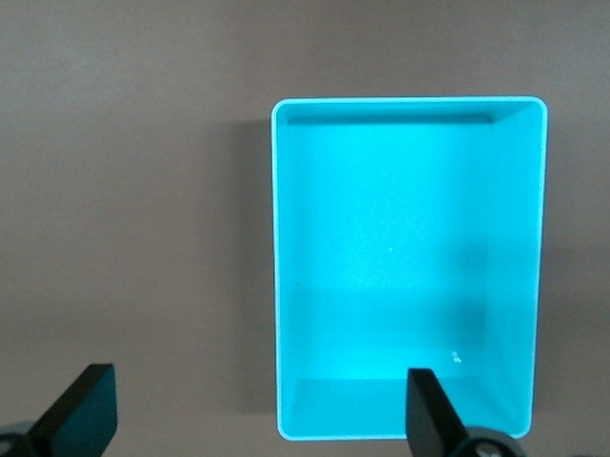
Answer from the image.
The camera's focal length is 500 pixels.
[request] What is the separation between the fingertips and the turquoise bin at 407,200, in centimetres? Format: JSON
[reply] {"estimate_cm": 40.3}
